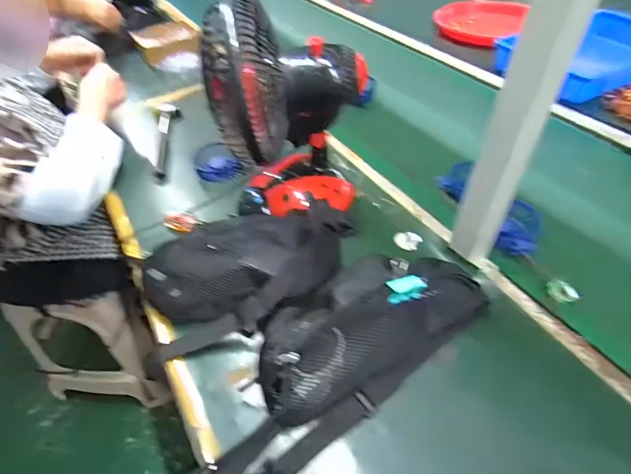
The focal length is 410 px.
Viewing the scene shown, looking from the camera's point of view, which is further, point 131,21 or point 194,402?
point 131,21

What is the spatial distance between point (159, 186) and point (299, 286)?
1.220ft

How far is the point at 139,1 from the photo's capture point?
1.238 m

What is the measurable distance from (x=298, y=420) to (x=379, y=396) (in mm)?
93

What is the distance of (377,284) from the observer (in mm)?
494

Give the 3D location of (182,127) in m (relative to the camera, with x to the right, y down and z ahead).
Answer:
(-0.285, -0.232, 0.849)

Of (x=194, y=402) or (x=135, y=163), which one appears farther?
(x=135, y=163)

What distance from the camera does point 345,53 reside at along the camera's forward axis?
0.492 metres

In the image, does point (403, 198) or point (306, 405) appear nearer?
point (306, 405)

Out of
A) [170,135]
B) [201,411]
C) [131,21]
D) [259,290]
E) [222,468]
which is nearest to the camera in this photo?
[222,468]

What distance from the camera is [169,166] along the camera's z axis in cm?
76.9

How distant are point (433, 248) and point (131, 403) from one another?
3.208 feet

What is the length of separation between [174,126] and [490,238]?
64.6 cm

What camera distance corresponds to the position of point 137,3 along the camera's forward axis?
1228 mm

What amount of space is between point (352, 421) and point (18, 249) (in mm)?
644

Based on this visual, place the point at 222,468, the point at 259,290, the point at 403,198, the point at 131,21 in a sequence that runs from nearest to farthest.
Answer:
the point at 222,468
the point at 259,290
the point at 403,198
the point at 131,21

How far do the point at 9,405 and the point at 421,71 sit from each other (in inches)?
56.77

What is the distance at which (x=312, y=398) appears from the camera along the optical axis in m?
0.445

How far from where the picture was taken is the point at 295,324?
48.3cm

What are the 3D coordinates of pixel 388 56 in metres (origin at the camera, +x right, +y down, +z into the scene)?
(0.173, -0.434, 0.994)

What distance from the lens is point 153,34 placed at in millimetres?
1062

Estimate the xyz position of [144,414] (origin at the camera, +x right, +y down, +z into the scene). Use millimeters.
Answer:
(-472, 486, 1108)

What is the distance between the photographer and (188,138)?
0.833 m
